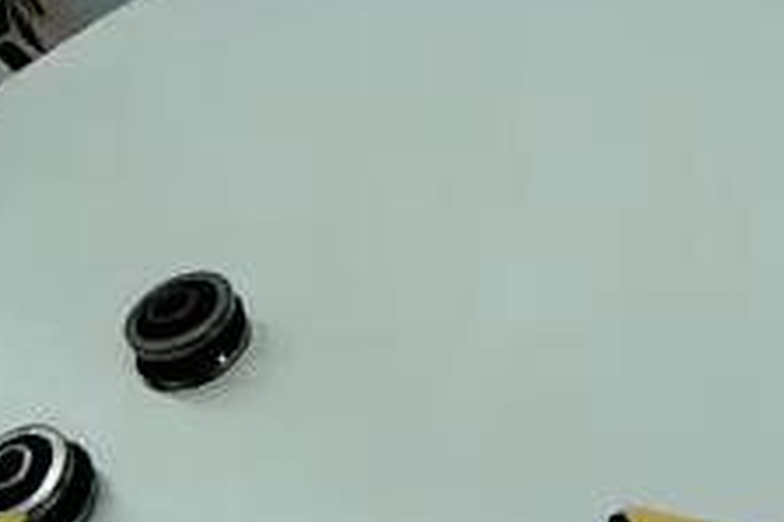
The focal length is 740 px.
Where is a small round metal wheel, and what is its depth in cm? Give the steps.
Location: (190, 324)
Edge pixels: (135, 351), (243, 310)
Span in pixels = sqrt((243 - 135)^2 + (351 - 310)^2) = 116 px
Physical span: about 3.9 cm
Distance from the camera = focal length * physical span / span in pixels = 740 * 3.9 / 116 = 24.9 cm
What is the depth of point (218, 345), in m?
0.24
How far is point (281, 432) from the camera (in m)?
0.21
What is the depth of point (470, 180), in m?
0.29
